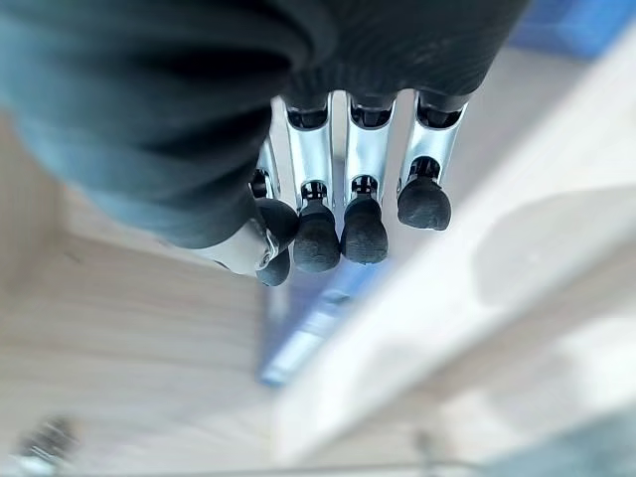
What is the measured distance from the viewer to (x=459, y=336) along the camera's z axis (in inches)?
10.73

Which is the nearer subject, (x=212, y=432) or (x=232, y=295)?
(x=212, y=432)

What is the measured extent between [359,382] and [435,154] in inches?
11.94

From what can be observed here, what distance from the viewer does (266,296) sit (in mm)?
607

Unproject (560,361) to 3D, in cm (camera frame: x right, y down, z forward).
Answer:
(41.9, 17.7, 51.8)

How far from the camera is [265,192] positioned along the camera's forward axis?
4.76 inches

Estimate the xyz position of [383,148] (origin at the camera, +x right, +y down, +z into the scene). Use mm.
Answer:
(31, -42, 125)

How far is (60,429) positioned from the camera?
1.135 feet

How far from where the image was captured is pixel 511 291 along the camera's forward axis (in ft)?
0.81

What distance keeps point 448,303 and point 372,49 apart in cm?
27.0

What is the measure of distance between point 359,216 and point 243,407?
0.42 meters

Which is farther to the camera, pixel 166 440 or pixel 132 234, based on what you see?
pixel 132 234

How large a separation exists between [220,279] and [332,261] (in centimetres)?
49.5

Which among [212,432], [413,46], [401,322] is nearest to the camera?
[413,46]

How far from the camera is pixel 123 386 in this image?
39.9cm

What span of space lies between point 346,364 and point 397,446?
0.834 ft

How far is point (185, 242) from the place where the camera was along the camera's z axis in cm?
7.2

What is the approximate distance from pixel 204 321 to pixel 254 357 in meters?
0.10

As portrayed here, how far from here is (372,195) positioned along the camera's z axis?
134 mm

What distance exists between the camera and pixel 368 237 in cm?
11.9

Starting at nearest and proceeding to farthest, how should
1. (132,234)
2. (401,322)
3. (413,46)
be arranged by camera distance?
(413,46)
(401,322)
(132,234)

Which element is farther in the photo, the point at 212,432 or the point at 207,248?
the point at 212,432

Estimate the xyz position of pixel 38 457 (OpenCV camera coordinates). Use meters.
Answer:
(-0.280, 0.214, 0.326)
